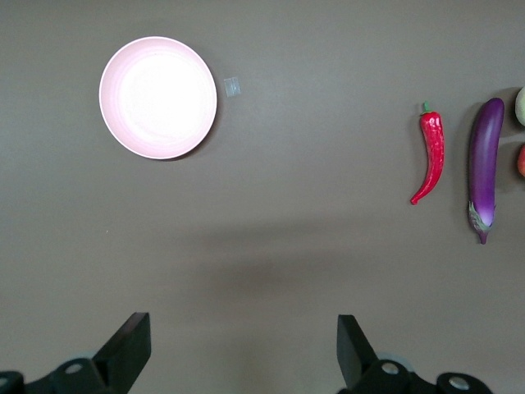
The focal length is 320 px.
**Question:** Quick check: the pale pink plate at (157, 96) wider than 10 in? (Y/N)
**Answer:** N

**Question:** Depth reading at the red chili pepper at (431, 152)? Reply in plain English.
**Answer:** It's 21.3 in away.

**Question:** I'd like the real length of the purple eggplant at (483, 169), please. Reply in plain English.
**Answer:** Probably 8.9 in.

